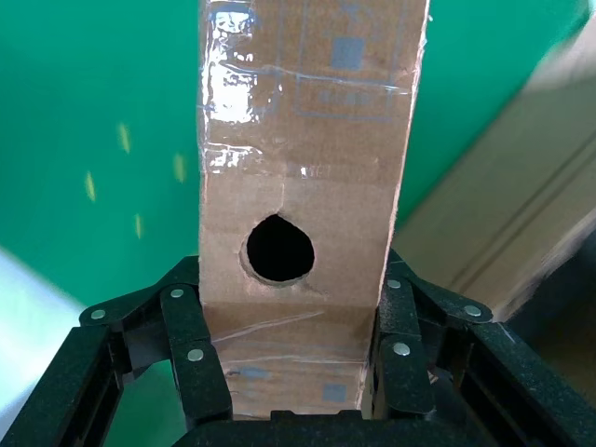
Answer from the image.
[request] Now determine: point 242,312 or point 286,426, which is farther from the camera? Reply in plain English.
[reply] Point 242,312 is the more distant one.
[request] For my depth test, please say which of point 295,364 and point 508,79 is the farther object. Reply in plain English.
[reply] I'd go with point 508,79.
[request] Distance of point 335,136 from the lens? (in centimetres) Reply in plain English.
[reply] The depth is 9.8 cm.
[request] Distance from point 508,79 to point 286,426? (in centimetres) Reply in plain English.
[reply] Around 38.9 cm, point to point.
[request] Say the depth of point 175,101. (in centimetres) Reply in plain English.
[reply] Depth: 39.0 cm.
[request] How far off is point 19,147 from whoever took this picture? (in centimetres) Reply in plain English.
[reply] Point 19,147 sits about 40.7 cm away.
